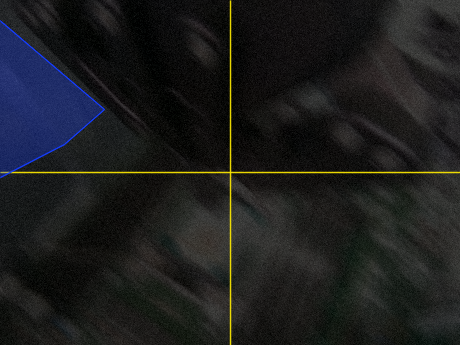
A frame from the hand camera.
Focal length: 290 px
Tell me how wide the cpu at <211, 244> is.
0.043 meters
